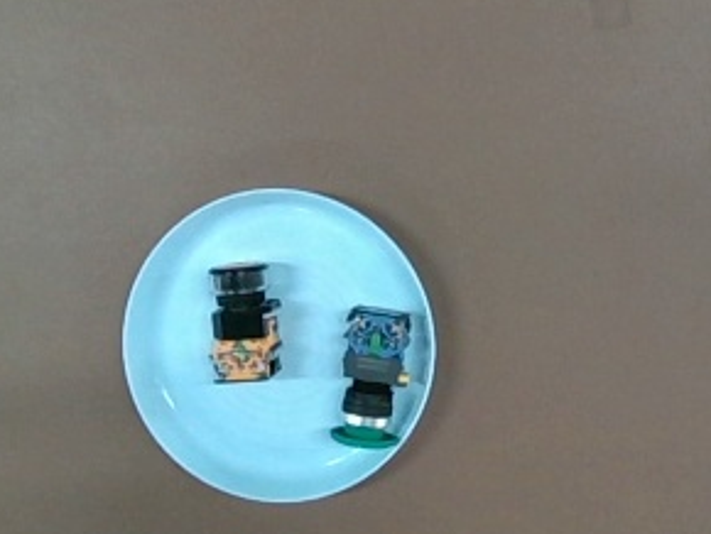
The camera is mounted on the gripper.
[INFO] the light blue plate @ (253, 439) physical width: 7.3 inches
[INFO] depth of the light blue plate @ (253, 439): 22.5 inches
